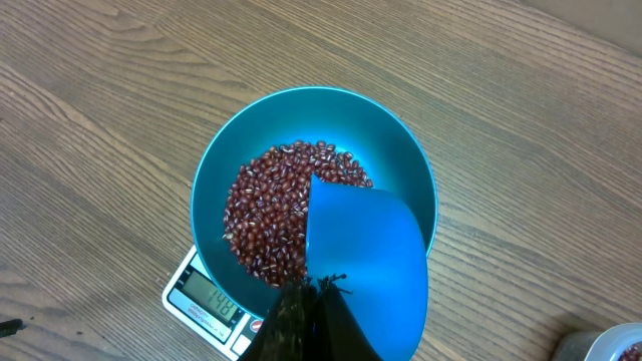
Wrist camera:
**Depth order question: does the spot at pixel (274, 313) come after the spot at pixel (396, 112) going away from the camera? Write 1 for yes and 0 for no.**
0

**Estimate the camera's range to the spot at pixel (105, 69).**
about 0.359 metres

**In three-dimensional space, how far apart are the spot at pixel (502, 177) and the spot at pixel (396, 112)?**
about 0.123 metres

